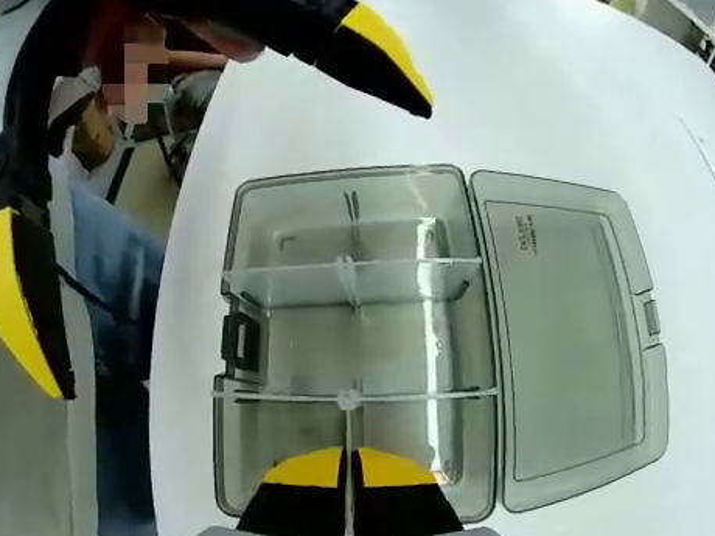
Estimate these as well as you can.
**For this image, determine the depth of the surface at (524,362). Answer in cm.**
14.5 centimetres or so.

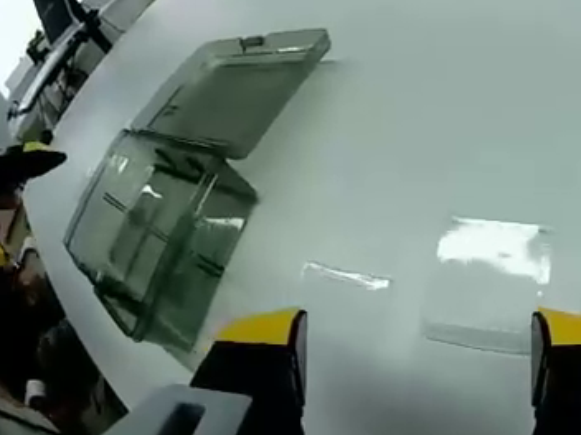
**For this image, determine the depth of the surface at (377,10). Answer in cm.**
26.3 centimetres or so.

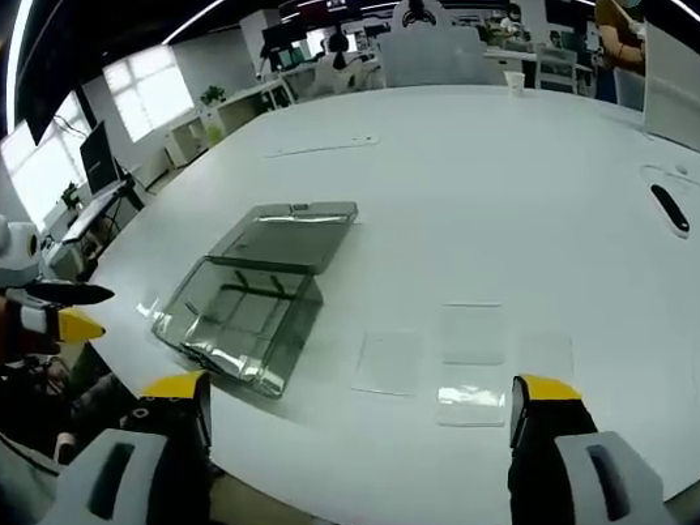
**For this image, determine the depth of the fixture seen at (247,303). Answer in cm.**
29.6 centimetres or so.

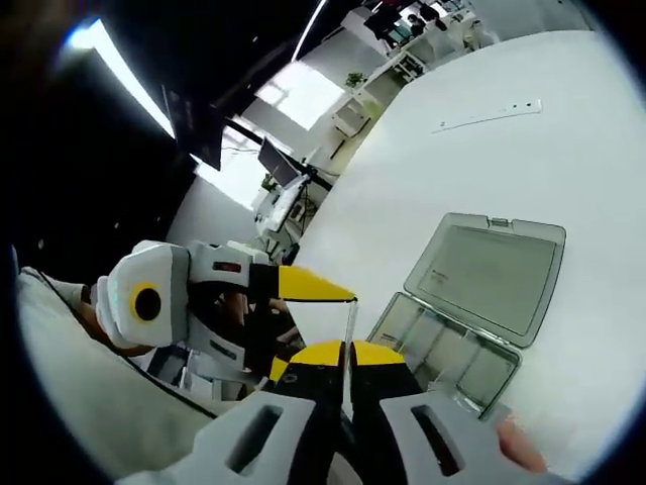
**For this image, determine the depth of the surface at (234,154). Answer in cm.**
366.8 centimetres or so.

